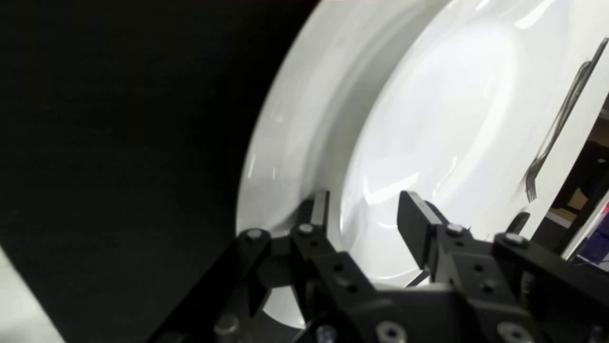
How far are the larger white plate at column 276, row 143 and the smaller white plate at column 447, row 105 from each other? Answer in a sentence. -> The segment joining the larger white plate at column 276, row 143 and the smaller white plate at column 447, row 105 has a length of 13.0cm.
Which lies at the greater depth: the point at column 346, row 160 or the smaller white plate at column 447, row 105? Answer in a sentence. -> Between the point at column 346, row 160 and the smaller white plate at column 447, row 105, the greater distance from the camera belongs to the smaller white plate at column 447, row 105.
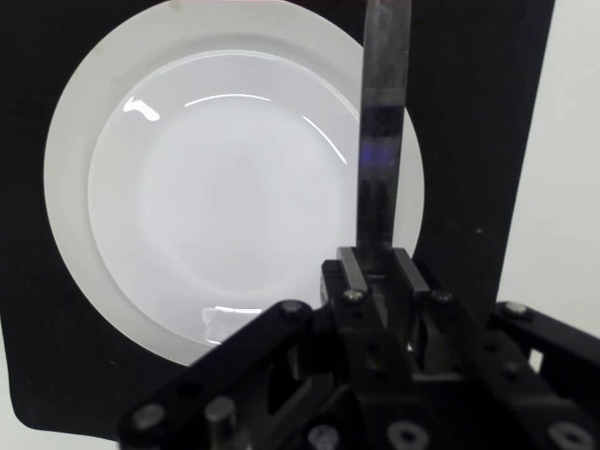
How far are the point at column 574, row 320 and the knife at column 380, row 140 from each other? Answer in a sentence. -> The segment joining the point at column 574, row 320 and the knife at column 380, row 140 has a length of 25.2cm.
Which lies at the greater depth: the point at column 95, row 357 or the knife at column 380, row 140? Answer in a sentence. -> Between the point at column 95, row 357 and the knife at column 380, row 140, the greater distance from the camera belongs to the point at column 95, row 357.
